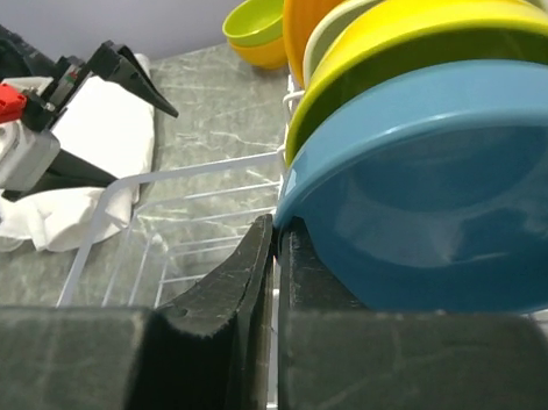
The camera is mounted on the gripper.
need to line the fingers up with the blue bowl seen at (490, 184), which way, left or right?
right
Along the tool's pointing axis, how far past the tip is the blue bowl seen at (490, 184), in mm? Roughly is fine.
25 mm
